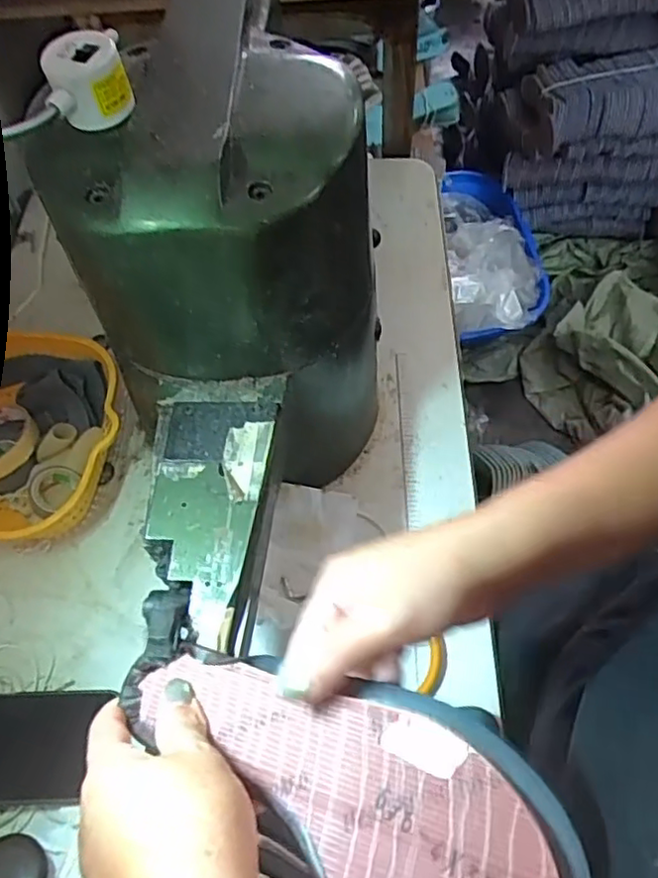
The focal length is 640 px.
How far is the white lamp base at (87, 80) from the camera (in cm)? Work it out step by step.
Opposite edges: (72, 31), (100, 131)
Actual size ≈ 5.7 cm
Size in the image = sqrt((100 - 72)^2 + (131 - 31)^2) = 104 px
Depth = focal length * actual size / size in the image = 640 * 5.7 / 104 = 35.1 cm
